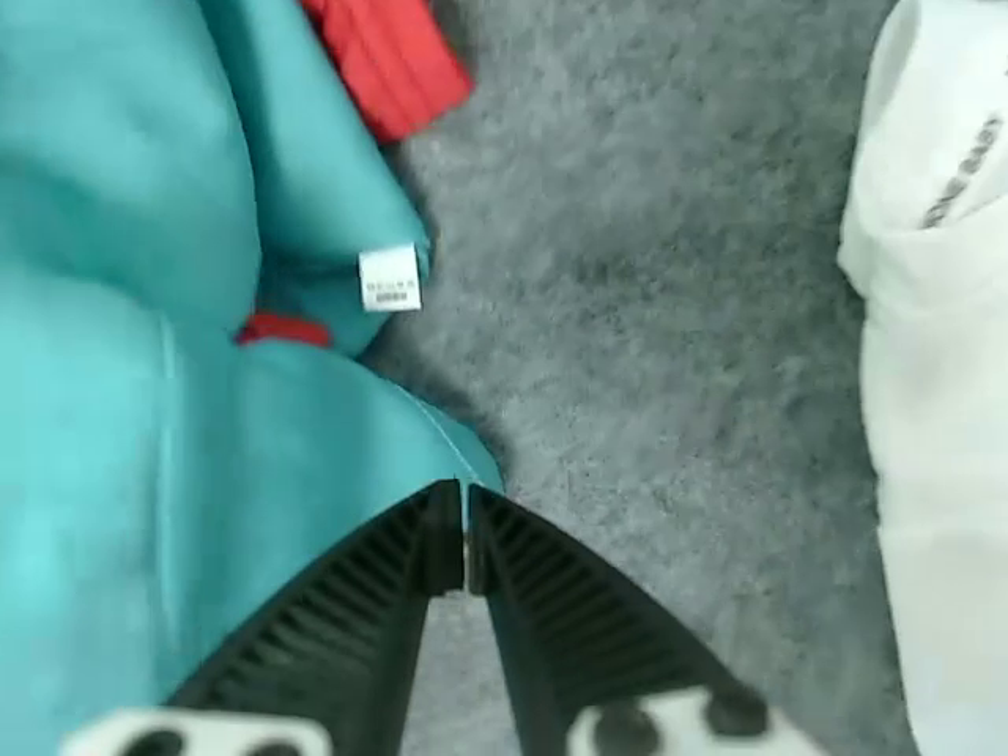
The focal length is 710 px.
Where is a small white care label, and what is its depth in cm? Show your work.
Position in the image: (389, 279)
Endpoints: (386, 249), (393, 310)
Size in pixels = √((393 - 386)² + (310 - 249)²) = 61 px
True size ≈ 1.5 cm
Depth = focal length × true size / size in pixels = 710 × 1.5 / 61 = 17.5 cm
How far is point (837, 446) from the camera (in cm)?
17.9
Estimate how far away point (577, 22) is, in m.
0.175
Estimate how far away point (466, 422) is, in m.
0.185
